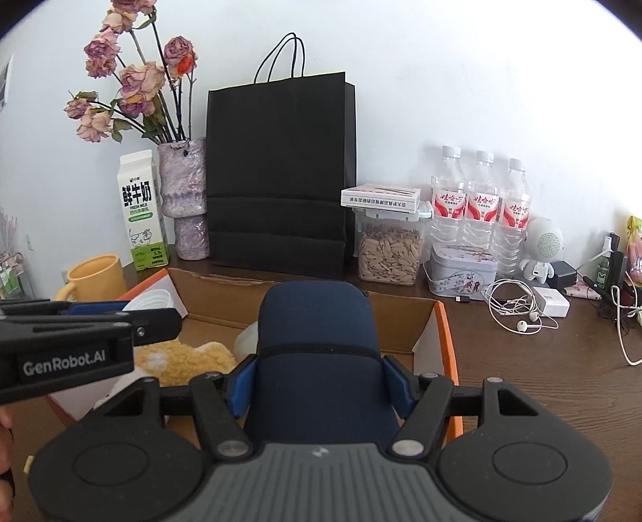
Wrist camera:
Tell me how far it is between the decorated tin at <462, 273> and the navy pouch at <317, 333>. Answer: That's roughly 0.35 m.
Distance of the counter at <542, 382> relative to the cardboard box at <401, 317>? Answer: Around 0.18 m.
What's the camera's distance to the cardboard box at <401, 317>? Answer: Its depth is about 0.29 m.
What is the distance between the camera and the navy pouch at <317, 333>? Answer: Depth: 0.13 m.
If I'm looking through this camera, how far away is the counter at <542, 382>? Answer: Somewhere near 0.25 m.
Need to know how much deeper the point at <534, 170> is than the point at <565, 353>. Answer: Roughly 0.12 m.
If I'm looking through this camera, how far away is the decorated tin at <462, 273>? Answer: 0.41 m from the camera.
